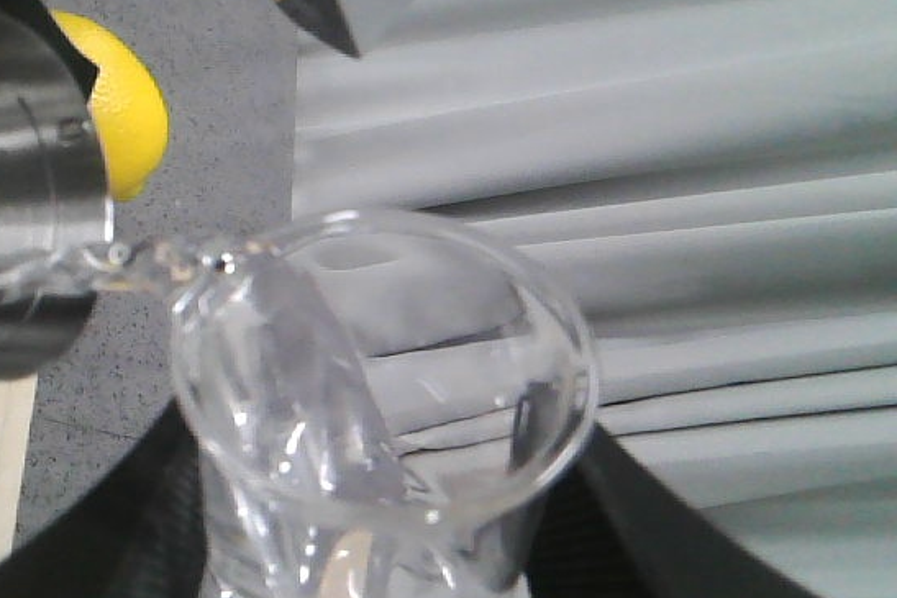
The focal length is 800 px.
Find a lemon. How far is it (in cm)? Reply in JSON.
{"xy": [130, 112], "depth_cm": 33.4}
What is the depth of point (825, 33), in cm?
68.0
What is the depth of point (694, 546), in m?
0.076
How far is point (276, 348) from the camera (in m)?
0.109
